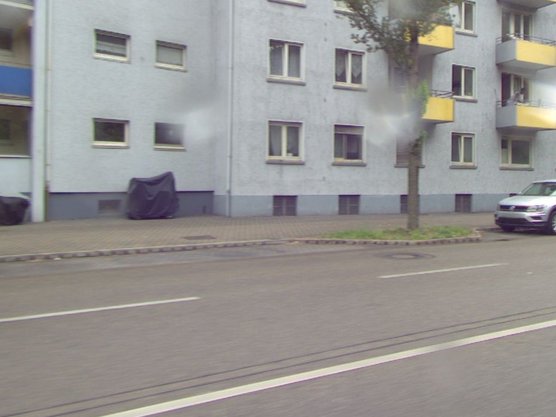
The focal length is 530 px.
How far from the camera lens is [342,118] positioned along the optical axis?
19.5m

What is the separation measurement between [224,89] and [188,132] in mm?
1933

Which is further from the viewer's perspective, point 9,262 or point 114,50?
point 114,50

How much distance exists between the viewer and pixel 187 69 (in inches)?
722

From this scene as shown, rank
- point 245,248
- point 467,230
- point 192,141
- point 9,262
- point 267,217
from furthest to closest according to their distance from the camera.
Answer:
point 192,141
point 267,217
point 467,230
point 245,248
point 9,262

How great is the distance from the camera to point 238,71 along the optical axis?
1772 cm

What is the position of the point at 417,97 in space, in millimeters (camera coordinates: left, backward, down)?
(-3666, -13717, -2801)

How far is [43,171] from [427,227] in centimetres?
1093

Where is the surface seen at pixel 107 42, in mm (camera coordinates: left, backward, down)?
(5390, -16818, -5059)

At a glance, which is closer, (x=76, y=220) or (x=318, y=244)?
(x=318, y=244)

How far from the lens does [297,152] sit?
18948 millimetres

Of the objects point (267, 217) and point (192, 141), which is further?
point (192, 141)

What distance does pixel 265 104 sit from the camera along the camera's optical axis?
18193 millimetres

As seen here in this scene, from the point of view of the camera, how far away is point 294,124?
62.6ft

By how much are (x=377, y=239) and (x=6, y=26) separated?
12.9 metres

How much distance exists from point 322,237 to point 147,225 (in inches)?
185

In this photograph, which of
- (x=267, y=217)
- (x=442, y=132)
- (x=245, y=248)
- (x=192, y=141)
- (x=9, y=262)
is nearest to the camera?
(x=9, y=262)

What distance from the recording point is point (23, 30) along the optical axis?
16287mm

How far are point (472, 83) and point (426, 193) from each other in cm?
512

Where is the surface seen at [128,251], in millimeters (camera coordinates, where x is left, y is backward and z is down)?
(3079, -11307, 850)

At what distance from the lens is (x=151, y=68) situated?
692 inches

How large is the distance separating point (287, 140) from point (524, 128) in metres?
11.8

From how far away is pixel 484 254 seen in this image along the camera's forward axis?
33.0 ft
